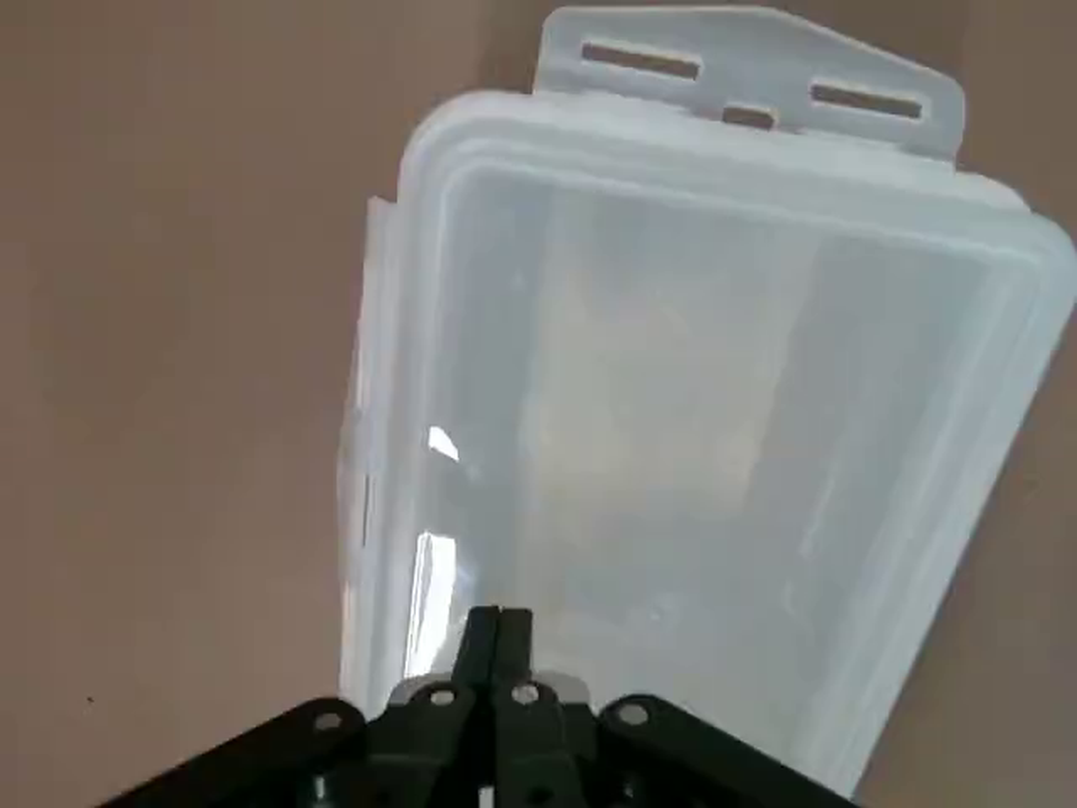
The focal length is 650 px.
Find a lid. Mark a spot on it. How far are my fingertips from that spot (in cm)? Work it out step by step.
Where the fingertips would meet: pixel (505, 635), depth ≈ 15.6 cm
Lid: pixel (657, 388), depth ≈ 25.2 cm
Ahead = object depth - fingertip depth = 25.2 - 15.6 = 9.6 cm
Right of the fingertips ≈ 5.3 cm
Down from the fingertips ≈ -6.2 cm
Total distance = √(ahead² + right² + down²) = √(9.6² + 5.3² + (-6.2)²) = 12.6 cm
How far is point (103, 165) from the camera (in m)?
0.254
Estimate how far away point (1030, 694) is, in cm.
33.2
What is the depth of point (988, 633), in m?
0.320
